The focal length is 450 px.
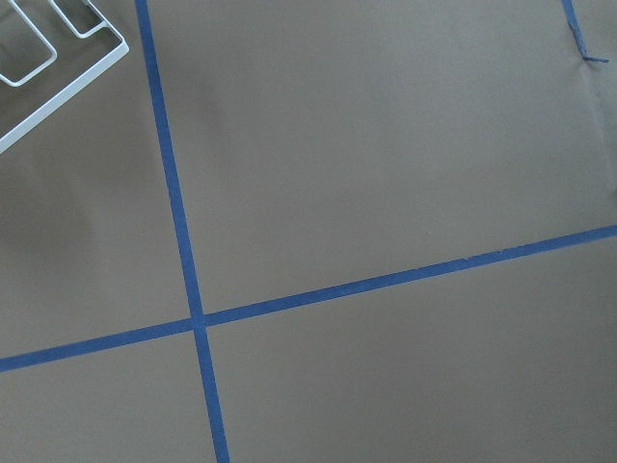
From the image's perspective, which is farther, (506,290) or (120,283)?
(506,290)

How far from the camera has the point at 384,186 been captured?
1.302 feet

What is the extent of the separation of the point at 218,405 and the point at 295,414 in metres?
0.062

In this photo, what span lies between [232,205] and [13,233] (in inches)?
6.86

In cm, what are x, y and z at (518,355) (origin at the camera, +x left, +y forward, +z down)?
(-18.2, 39.0, 10.6)

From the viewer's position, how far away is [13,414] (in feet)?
1.107

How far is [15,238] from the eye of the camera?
355 mm

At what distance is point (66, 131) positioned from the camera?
0.371 m

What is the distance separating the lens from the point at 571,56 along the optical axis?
43.8cm

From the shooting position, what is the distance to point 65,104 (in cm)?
37.4

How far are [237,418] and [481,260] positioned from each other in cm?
24.6

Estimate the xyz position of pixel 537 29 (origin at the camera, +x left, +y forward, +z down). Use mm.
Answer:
(-224, 437, -201)

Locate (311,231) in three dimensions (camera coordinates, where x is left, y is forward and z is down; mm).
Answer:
(-2, 384, -3)

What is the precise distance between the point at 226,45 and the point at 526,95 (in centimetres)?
28.5

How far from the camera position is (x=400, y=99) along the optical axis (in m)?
0.410

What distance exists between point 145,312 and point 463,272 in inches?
10.66

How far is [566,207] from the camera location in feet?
1.362

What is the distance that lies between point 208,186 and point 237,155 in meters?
0.037

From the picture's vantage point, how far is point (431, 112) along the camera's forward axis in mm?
412

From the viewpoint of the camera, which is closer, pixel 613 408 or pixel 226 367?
pixel 226 367

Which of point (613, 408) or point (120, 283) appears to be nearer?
point (120, 283)
